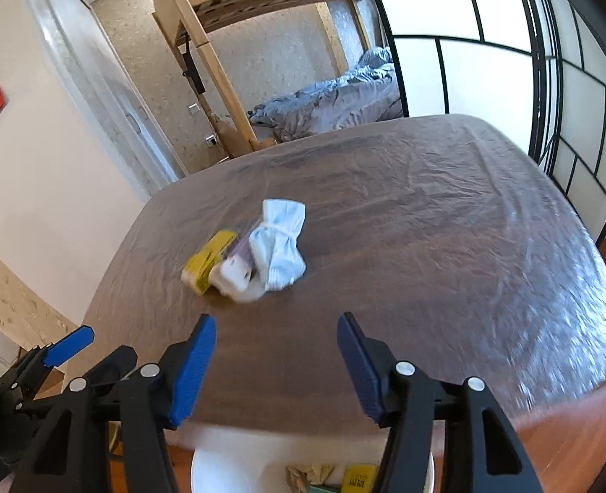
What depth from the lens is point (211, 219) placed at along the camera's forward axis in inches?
14.00

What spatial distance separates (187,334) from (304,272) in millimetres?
134

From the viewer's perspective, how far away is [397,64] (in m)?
0.969

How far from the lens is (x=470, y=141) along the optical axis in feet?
1.001

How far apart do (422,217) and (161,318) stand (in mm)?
304

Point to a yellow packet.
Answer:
[358,481]

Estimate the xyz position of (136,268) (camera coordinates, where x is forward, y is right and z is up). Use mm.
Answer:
(341, -257, -32)

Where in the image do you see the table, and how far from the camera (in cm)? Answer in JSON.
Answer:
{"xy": [416, 235], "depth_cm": 23.3}

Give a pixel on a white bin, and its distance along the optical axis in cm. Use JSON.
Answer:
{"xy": [231, 479], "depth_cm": 13.0}

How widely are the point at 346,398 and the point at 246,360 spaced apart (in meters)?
0.089

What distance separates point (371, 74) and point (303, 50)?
2.884ft

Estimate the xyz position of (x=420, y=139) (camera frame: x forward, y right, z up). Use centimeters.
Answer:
(34.0, 18.0, 16.2)

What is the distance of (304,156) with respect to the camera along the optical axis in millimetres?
395

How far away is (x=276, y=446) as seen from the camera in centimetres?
14.5

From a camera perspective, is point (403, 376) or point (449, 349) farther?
point (449, 349)

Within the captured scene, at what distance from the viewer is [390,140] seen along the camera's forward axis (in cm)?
35.8

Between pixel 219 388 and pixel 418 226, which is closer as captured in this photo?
pixel 219 388

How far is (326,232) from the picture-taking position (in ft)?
0.889

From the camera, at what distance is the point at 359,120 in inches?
50.44

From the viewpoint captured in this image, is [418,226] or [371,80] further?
[371,80]
